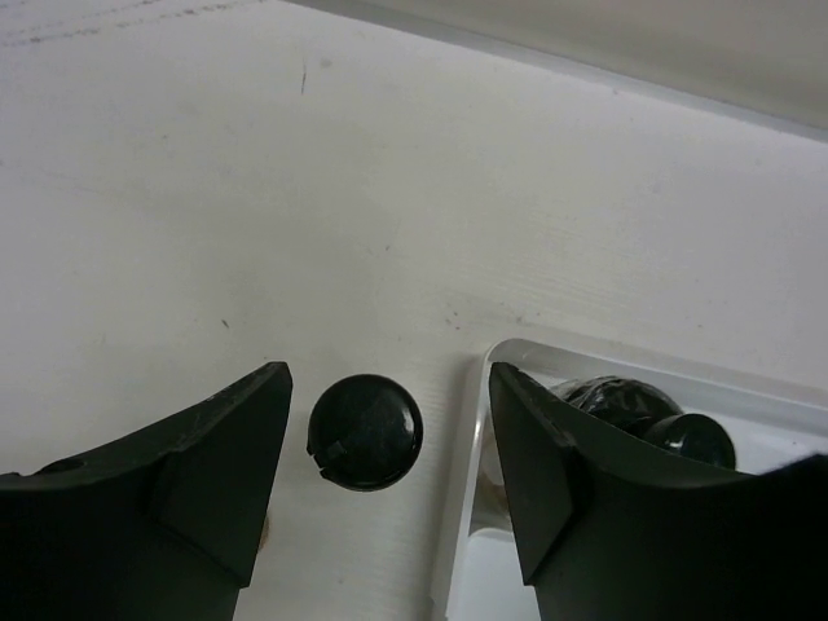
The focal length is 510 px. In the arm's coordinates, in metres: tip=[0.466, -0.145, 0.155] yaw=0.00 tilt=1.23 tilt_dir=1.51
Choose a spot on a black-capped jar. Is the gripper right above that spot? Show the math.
Black-capped jar: at (366, 431)
Where the gripper would land: (376, 396)
Error right in the image ≈ -0.003 m
Error up in the image ≈ -0.013 m
Image right, in the arm's axes = (cos(yaw), sin(yaw)) = (cos(0.00), sin(0.00)) = (1.000, 0.000)
Image up, in the arm's axes = (-sin(yaw), cos(yaw)) = (0.000, 1.000)
Move = error right · image right + error up · image up = -0.003 · (1.000, 0.000) + (-0.013) · (0.000, 1.000) = (-0.003, -0.013) m
Goal = tip + move = (0.466, -0.145) + (-0.003, -0.013) = (0.463, -0.158) m
Distance to move = √((-0.003)² + (-0.013)²) = 0.013 m
Lined up (within 0.02 m)? 0.013 < 0.02, so yes
